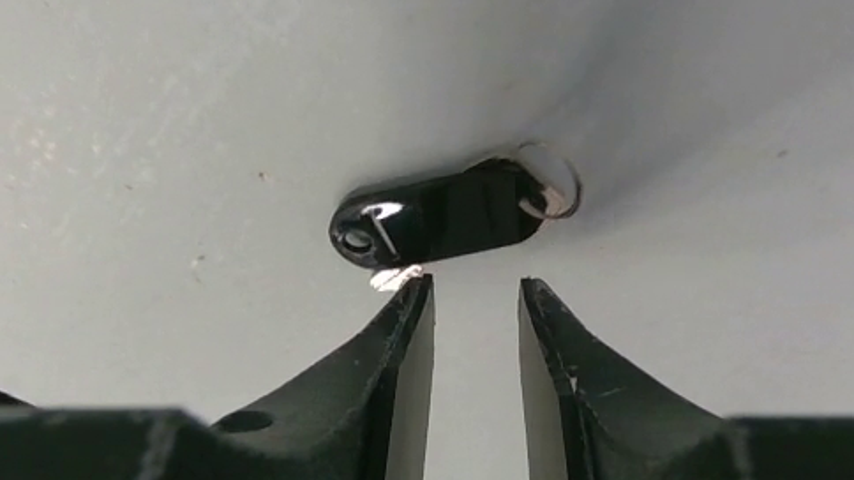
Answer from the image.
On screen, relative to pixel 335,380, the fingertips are higher.
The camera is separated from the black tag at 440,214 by 149 millimetres.
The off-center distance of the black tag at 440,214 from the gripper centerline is 7 millimetres left.
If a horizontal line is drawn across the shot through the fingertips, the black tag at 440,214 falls above it.
